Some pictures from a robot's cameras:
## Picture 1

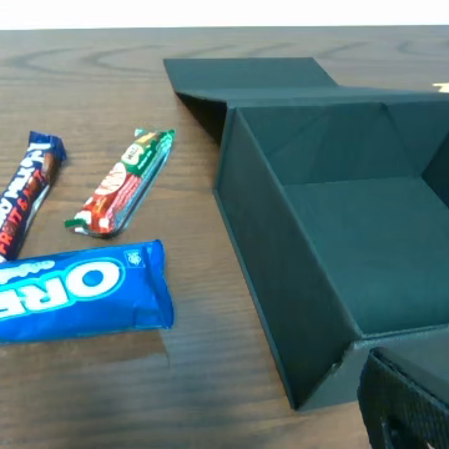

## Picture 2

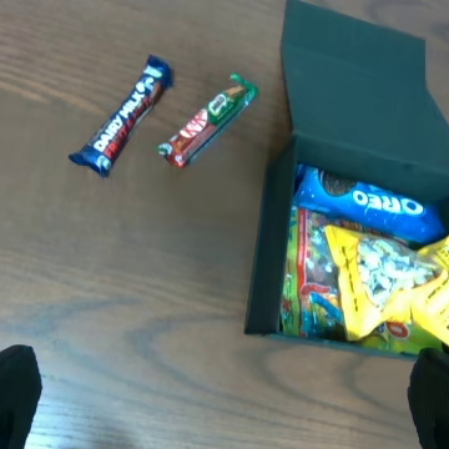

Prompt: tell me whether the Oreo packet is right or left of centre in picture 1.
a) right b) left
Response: b

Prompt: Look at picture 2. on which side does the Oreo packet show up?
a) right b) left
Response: a

